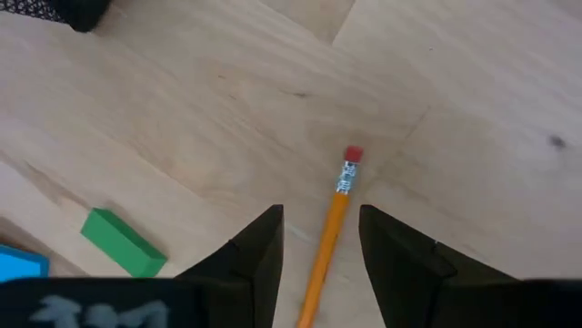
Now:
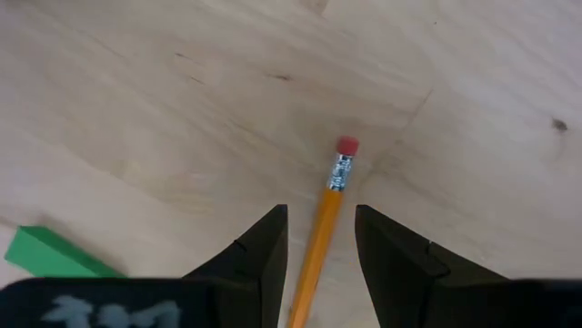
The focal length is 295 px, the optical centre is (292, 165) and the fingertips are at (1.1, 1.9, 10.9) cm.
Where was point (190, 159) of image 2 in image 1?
[223, 161]
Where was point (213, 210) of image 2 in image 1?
[239, 204]
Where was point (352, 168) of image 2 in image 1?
[356, 173]
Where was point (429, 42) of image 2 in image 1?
[428, 67]
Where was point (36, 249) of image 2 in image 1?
[103, 227]
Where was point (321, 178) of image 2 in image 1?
[330, 182]
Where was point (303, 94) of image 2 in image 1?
[317, 109]
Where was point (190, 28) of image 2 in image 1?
[229, 55]
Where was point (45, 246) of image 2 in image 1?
[109, 225]
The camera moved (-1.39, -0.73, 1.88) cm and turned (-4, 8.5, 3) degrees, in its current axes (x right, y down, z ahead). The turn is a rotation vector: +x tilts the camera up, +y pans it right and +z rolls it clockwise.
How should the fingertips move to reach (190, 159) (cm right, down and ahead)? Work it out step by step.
Same point in image 1: (223, 161)
Lens distortion: small
Without the rotation = (223, 161) rotated by (4, -8.5, -3) degrees = (174, 145)
Shift in x = 174 − 190 = -16 px
Pixels from centre = 174 − 292 = -118 px
Depth = (focal length × move right − pixels from centre × move ahead) ÷ shift = (295 × (-1.39) − (-118) × 1.88) ÷ (-16) = (-410.05 − (-221.84)) ÷ (-16) = -188.21 ÷ (-16) = 11.8 cm
Right of the camera = (x − centre x) × depth ÷ focal length = (190 − 292) × 11.8 ÷ 295 = -4.1 cm
Down from the camera = (y − centre y) × depth ÷ focal length = (159 − 165) × 11.8 ÷ 295 = -0.2 cm
Offset = (right, down, depth) − fingertips = (-4.1, -0.2, 11.8) − (1.1, 1.9, 10.9) = (-5.2, -2.1, 0.9) cm
Between the fingers? no
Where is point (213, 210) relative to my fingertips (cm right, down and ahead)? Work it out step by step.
Same point in image 1: (239, 204)
Lens distortion: small
Without the rotation = (239, 204) rotated by (4, -8.5, -3) degrees = (194, 188)
Shift in y = 188 − 210 = -22 px
Pixels from centre = 188 − 165 = 23 px
Depth = (focal length × move down − pixels from centre × move ahead) ÷ shift = (295 × (-0.73) − 23 × 1.88) ÷ (-22) = (-215.35 − 43.24) ÷ (-22) = -258.59 ÷ (-22) = 11.8 cm
Right of the camera = (x − centre x) × depth ÷ focal length = (213 − 292) × 11.8 ÷ 295 = -3.2 cm
Down from the camera = (y − centre y) × depth ÷ focal length = (210 − 165) × 11.8 ÷ 295 = 1.8 cm
Offset = (right, down, depth) − fingertips = (-3.2, 1.8, 11.8) − (1.1, 1.9, 10.9) = (-4.3, -0.1, 0.9) cm
Between the fingers? maybe
